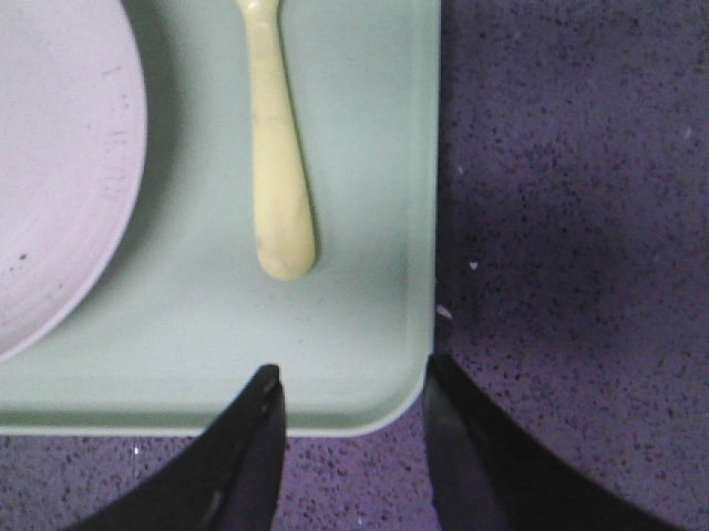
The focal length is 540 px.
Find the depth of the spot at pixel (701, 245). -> 21.8 centimetres
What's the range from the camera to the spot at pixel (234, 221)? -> 21.5 centimetres
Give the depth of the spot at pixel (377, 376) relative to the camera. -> 21.3 centimetres
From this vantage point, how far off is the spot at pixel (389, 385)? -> 21.0 centimetres
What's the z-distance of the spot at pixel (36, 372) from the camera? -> 21.6 centimetres
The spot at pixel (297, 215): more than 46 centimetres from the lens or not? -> no
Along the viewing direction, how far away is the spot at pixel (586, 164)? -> 21.7 centimetres
